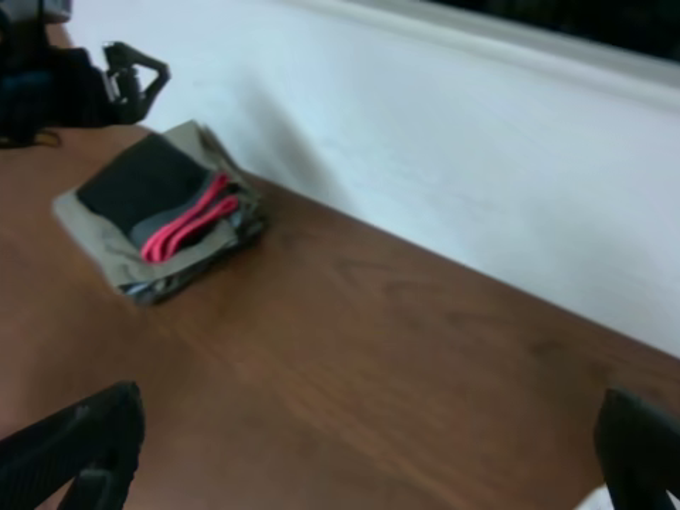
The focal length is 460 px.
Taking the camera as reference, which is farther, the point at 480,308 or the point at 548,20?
the point at 480,308

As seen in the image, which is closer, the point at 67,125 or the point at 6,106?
the point at 6,106

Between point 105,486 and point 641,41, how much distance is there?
663 millimetres

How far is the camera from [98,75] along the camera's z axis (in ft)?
1.324

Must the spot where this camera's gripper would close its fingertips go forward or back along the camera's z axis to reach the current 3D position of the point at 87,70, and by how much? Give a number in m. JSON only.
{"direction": "forward", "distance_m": 0.302}

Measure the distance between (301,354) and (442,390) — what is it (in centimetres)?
21.0

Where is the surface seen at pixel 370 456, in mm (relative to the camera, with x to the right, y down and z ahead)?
(40, 257, 584)

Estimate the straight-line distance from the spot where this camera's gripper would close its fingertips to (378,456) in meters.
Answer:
0.539

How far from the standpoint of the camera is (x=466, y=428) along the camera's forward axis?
60.1 centimetres

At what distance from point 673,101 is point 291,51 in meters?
0.486

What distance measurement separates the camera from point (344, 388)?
2.115 ft

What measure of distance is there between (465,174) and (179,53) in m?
0.534

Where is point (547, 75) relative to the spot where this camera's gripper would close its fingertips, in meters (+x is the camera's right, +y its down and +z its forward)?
(0.221, -0.230, 0.390)

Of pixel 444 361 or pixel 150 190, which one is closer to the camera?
pixel 444 361

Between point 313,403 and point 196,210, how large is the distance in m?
0.348

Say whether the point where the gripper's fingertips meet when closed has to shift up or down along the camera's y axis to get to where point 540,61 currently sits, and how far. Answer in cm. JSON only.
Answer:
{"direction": "up", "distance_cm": 24.2}

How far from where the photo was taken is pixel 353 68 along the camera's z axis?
626 mm

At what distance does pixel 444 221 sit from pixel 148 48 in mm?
610

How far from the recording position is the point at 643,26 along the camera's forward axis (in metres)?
0.513

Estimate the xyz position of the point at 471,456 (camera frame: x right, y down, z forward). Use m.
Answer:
(0.168, 0.258, 0.577)

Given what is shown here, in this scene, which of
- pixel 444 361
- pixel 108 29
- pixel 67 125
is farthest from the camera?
pixel 108 29

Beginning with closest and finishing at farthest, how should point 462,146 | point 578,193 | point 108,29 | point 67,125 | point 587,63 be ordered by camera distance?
1. point 67,125
2. point 587,63
3. point 578,193
4. point 462,146
5. point 108,29

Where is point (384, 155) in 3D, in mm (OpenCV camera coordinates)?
(69, -153, 702)

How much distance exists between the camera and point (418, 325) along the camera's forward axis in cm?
70.6

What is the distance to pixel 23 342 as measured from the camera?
2.351 ft

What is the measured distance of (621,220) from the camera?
1.811 feet

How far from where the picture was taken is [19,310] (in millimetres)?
754
